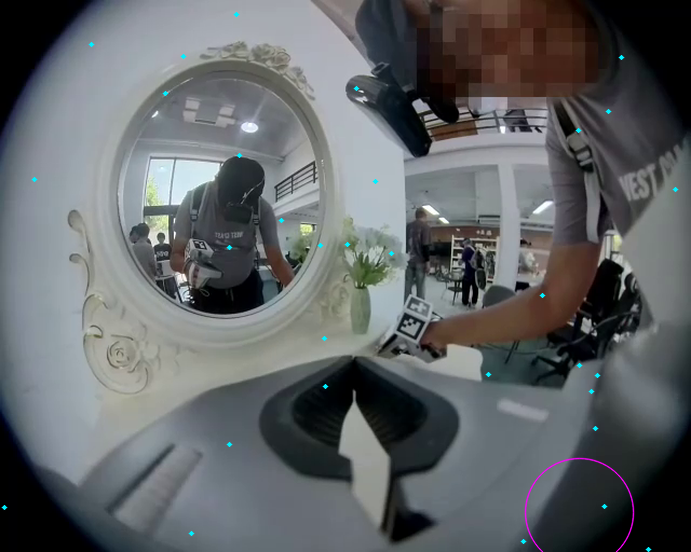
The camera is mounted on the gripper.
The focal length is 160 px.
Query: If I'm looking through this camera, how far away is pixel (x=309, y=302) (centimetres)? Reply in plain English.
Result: 43.0 cm, roughly.
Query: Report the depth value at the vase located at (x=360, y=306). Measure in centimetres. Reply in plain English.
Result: About 48.9 cm.
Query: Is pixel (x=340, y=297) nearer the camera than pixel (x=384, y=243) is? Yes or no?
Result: no
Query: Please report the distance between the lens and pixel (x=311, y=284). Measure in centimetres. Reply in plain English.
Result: Roughly 43.6 cm.
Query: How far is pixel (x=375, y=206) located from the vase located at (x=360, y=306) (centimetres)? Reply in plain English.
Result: Around 46.6 cm.
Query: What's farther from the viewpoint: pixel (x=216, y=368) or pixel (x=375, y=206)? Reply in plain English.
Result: Pixel (x=375, y=206) is further away.
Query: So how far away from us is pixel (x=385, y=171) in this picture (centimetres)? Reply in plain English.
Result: Maybe 74.9 cm.
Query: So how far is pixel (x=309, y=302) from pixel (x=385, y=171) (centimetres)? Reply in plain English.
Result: About 76.2 cm.
